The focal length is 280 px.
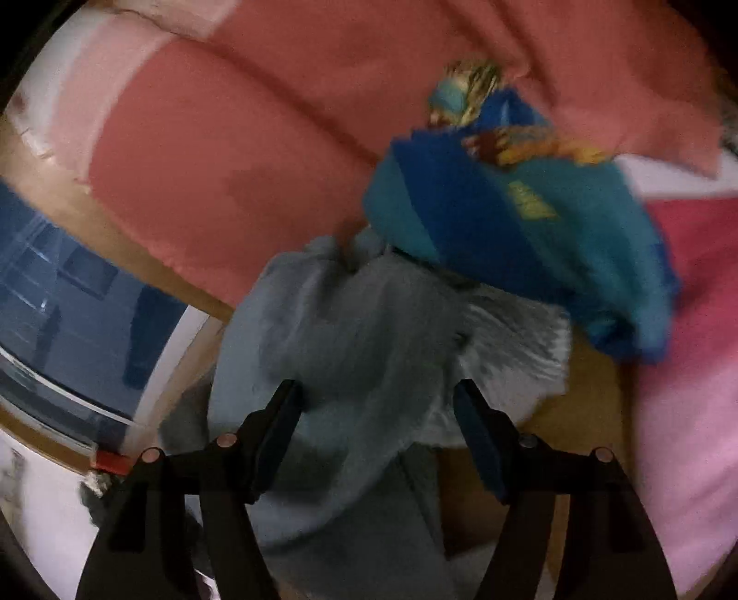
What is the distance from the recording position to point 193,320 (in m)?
0.421

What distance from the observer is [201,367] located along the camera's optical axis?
18.06 inches

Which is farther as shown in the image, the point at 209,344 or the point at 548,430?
the point at 209,344

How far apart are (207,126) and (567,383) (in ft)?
1.218

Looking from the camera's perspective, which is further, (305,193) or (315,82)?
(305,193)

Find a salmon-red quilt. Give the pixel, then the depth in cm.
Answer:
(240, 153), 22.0 cm

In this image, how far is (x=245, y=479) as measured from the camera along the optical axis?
62mm

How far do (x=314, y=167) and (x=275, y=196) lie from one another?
0.052 meters

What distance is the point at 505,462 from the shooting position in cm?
6.6

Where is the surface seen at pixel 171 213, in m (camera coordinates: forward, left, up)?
(0.223, 0.204, 0.098)

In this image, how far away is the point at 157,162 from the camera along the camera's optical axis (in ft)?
0.602

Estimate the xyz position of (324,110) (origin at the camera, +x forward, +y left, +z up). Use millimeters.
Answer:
(226, 46, 196)

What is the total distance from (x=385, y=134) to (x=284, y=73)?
0.418 ft

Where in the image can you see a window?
[69, 286]

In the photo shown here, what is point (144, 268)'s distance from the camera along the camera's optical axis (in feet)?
0.923

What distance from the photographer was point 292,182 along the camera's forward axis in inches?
10.48

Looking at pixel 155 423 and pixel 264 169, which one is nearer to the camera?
pixel 264 169

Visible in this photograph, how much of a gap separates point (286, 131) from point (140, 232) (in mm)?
186

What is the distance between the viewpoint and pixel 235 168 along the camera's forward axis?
22.9cm
